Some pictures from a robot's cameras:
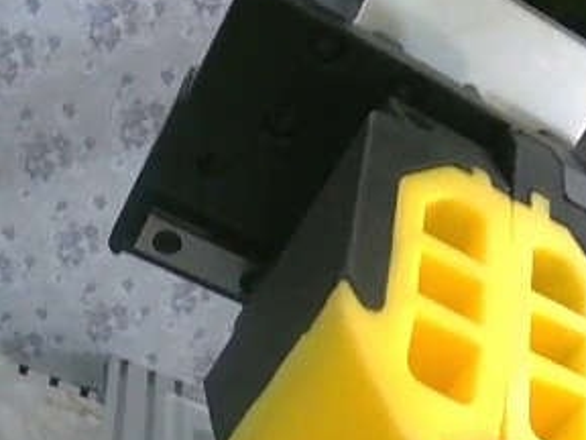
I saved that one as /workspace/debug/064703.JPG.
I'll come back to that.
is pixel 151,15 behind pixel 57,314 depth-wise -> no
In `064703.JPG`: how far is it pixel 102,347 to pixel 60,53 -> approximately 28.7 centimeters
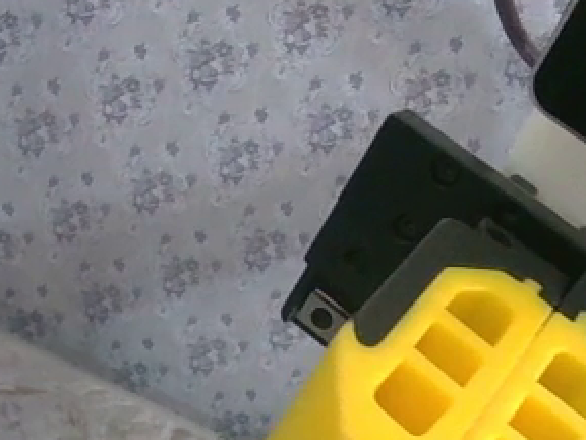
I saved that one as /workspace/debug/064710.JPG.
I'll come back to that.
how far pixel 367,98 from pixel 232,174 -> approximately 13.7 centimeters
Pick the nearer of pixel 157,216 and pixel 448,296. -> pixel 448,296
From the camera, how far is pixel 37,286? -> approximately 78.8 centimeters
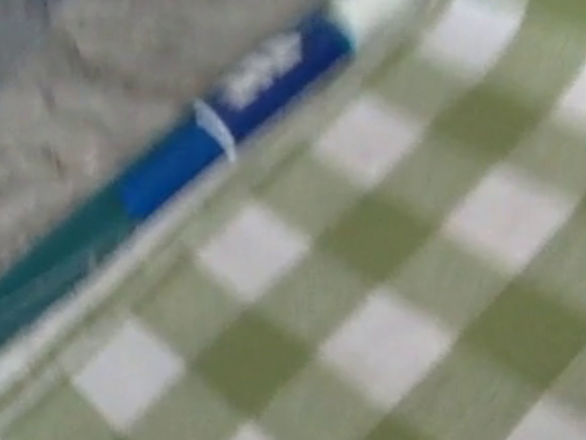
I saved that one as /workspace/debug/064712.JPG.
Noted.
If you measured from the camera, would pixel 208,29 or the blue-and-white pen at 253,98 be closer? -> the blue-and-white pen at 253,98
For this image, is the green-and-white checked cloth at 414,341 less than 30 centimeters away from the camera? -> yes
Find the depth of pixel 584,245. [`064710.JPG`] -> approximately 16.0 centimeters
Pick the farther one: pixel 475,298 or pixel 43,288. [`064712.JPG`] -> pixel 43,288
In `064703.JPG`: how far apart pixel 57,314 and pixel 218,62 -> approximately 66.8 centimeters
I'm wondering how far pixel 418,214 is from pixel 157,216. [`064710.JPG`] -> approximately 59.8 centimeters
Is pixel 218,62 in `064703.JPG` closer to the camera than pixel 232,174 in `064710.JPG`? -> yes
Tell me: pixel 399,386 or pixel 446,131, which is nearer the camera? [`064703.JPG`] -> pixel 399,386
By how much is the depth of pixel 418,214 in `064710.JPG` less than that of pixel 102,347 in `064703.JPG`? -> 61.1 centimeters
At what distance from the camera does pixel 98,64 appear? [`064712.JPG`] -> approximately 31.1 centimeters
